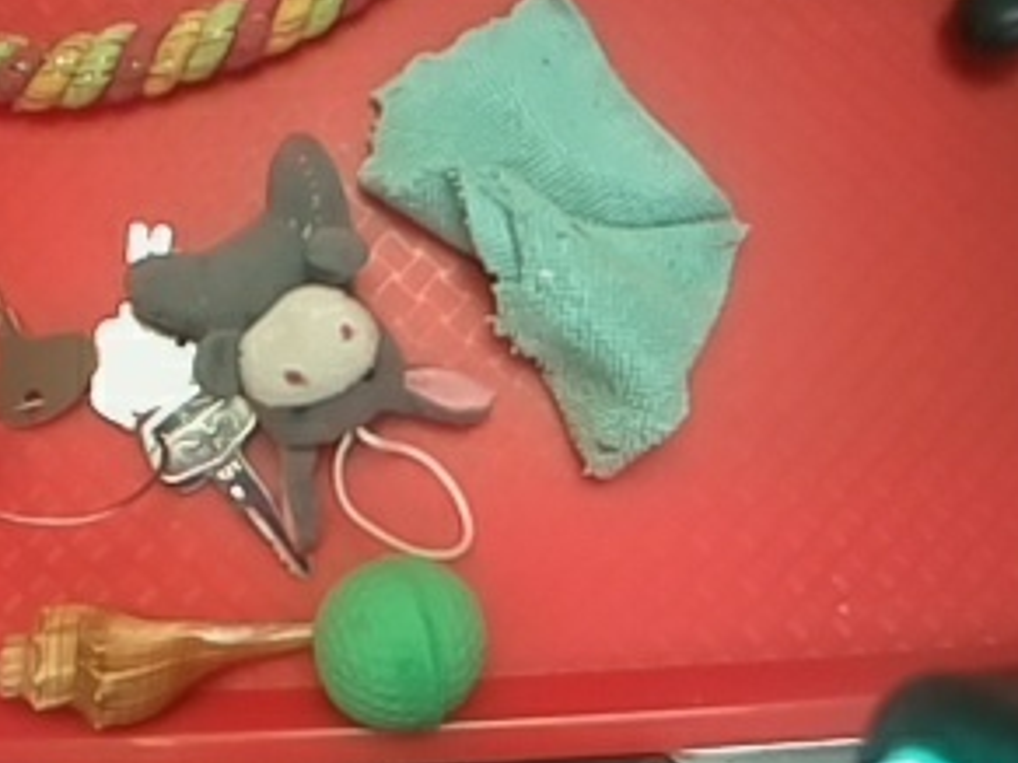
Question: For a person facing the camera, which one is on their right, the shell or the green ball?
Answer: the shell

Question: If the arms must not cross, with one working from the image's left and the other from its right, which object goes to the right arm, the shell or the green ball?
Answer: the green ball

